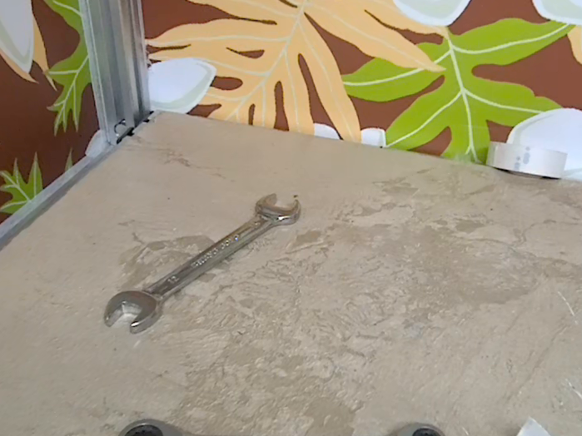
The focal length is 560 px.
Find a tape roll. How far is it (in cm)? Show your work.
Position in the image: (519, 159)
Edges: (488, 152), (564, 166)
Size in the image = √((564 − 488)² + (166 − 152)²) = 77 px
Actual size ≈ 6.0 cm
Depth = focal length × actual size ÷ size in the image = 560 × 6.0 ÷ 77 = 43.6 cm
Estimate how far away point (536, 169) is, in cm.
44.9
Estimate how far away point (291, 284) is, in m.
0.33
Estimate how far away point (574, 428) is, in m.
0.26
